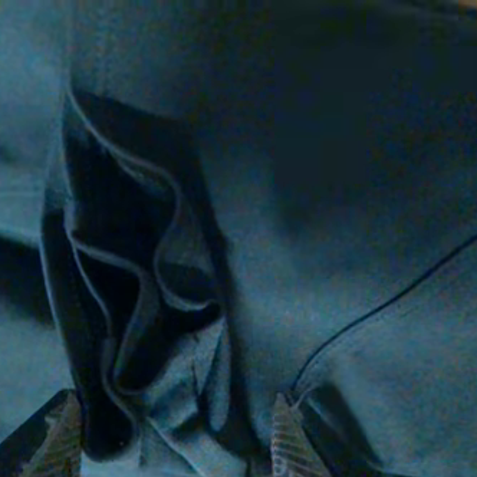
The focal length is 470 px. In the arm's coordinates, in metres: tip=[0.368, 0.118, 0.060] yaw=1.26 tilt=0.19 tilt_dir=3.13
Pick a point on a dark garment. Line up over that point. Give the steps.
Dark garment: pixel (203, 207)
Where the gripper would land: (188, 322)
Gap right in the image ≈ 0.004 m
Gap up in the image ≈ 0.037 m
Image right, in the arm's axes = (cos(yaw), sin(yaw)) = (cos(1.26), sin(1.26)) = (0.306, 0.952)
Image up, in the arm's axes = (-sin(yaw), cos(yaw)) = (-0.952, 0.306)
Move = gap right × image right + gap up × image up = 0.004 × (0.306, 0.952) + 0.037 × (-0.952, 0.306) = (-0.034, 0.015) m
Target = tip + move = (0.368, 0.118) + (-0.034, 0.015) = (0.334, 0.133) m
Length of the move = √((-0.034)² + 0.015²) = 0.037 m
Already lined up (within 0.02 m)? 0.037 ≥ 0.02, so no
